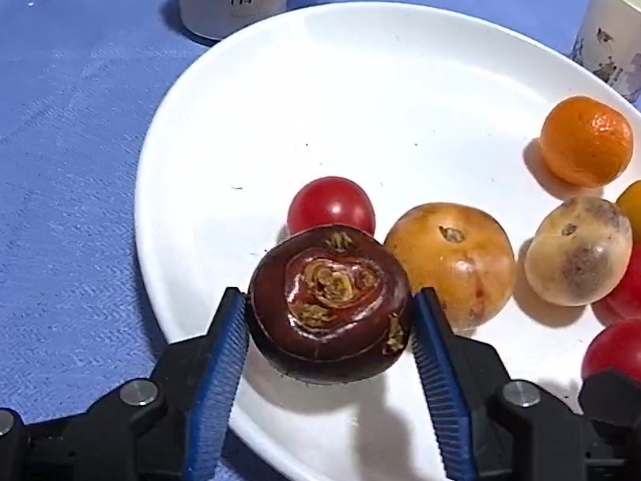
The white plate @ (x=424, y=104) stays put while the red tomato @ (x=328, y=201) is moved to it. Is that move closer to the camera or farther from the camera?
farther
From where the camera sits, is the dark brown chestnut closer or farther than the white plate @ (x=424, y=104)?
closer
From the camera's view, to reach the paper cup, which way must the dark brown chestnut travel horizontally?
right
To get to the white plate @ (x=424, y=104), does the paper cup need to travel up or down in the frame?
down
does moving the paper cup to the red tomato @ (x=328, y=201) mean bringing it closer to the camera or farther from the camera?
closer
